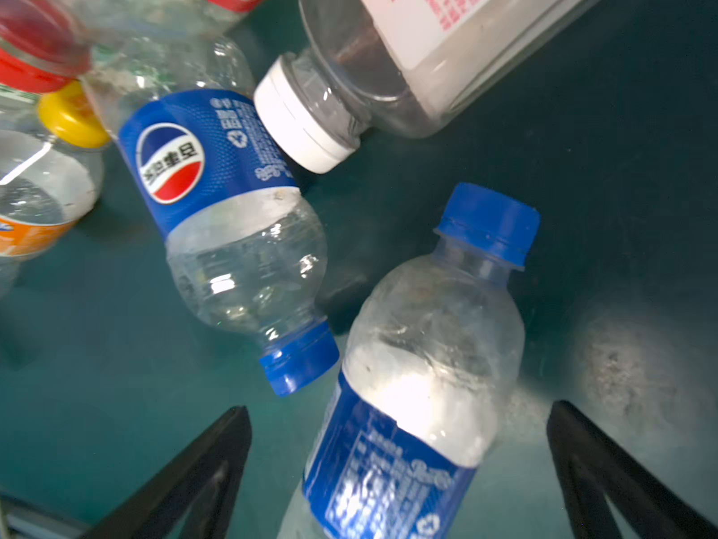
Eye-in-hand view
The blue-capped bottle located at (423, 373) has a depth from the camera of 0.08 m.
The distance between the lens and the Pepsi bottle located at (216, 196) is 0.11 m.
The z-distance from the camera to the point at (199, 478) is 0.09 m.
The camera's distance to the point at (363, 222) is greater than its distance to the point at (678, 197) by 0.05 m.
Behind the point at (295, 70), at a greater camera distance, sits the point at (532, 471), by 0.02 m.
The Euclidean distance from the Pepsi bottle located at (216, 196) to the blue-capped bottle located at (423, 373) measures 0.09 m.
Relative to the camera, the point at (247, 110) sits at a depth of 0.12 m.
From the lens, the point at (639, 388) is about 0.10 m away.
